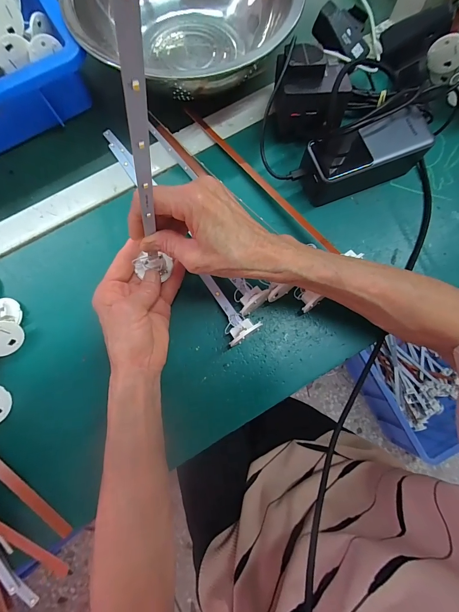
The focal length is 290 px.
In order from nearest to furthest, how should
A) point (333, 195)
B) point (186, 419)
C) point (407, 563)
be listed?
point (407, 563), point (186, 419), point (333, 195)

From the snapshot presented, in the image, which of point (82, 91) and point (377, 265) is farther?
point (82, 91)

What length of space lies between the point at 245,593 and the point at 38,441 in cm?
28.4

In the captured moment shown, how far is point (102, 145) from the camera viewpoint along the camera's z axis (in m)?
0.365

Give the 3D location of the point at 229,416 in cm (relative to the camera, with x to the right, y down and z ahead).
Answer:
(0.0, 11.3, 30.1)

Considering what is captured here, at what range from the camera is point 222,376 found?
0.311 m

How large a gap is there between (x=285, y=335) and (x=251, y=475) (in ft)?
0.714

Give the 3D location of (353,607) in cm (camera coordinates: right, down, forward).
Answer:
(9.0, 21.8, 21.3)

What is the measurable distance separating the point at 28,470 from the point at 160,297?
0.224m

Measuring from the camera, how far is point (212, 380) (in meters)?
0.310

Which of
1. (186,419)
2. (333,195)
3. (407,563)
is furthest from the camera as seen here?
(333,195)

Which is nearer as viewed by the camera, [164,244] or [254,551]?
[164,244]

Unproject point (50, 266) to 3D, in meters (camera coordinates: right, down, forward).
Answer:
(-0.208, -0.046, 0.341)

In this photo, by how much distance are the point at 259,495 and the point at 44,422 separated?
0.923ft

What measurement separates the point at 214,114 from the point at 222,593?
0.580 m

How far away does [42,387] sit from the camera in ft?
1.073

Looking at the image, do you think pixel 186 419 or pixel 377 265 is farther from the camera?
pixel 186 419

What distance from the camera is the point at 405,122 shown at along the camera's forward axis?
1.014ft

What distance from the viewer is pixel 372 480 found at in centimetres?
33.5

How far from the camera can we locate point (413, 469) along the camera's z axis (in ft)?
3.174

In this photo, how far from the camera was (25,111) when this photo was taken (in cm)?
33.5

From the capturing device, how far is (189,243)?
23.1cm

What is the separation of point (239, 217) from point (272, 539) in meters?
0.360
